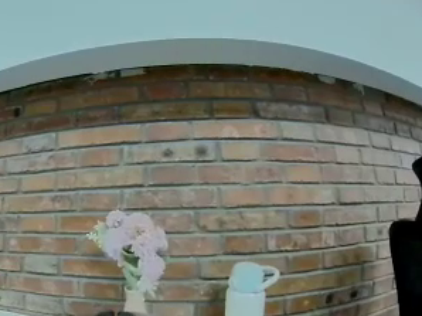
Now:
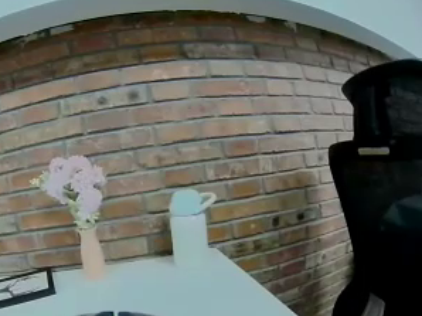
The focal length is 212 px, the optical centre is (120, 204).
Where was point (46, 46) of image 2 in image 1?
[115, 87]
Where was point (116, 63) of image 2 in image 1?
[187, 114]
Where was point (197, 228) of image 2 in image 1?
[254, 306]
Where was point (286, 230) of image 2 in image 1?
[338, 308]
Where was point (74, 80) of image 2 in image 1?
[141, 127]
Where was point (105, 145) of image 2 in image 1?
[165, 200]
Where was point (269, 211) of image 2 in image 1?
[325, 288]
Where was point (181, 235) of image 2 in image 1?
[235, 311]
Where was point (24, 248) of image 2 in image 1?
[61, 292]
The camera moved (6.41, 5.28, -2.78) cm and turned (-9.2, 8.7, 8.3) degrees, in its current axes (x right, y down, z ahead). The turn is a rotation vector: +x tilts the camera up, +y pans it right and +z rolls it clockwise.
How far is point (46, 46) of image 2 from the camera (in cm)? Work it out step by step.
Match in image 1: (115, 87)
Lens distortion: too large to triangulate
Depth by eye ~ 50.6 cm
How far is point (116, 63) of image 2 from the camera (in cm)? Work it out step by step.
Match in image 1: (187, 114)
Lens distortion: too large to triangulate
Depth by eye ~ 51.5 cm
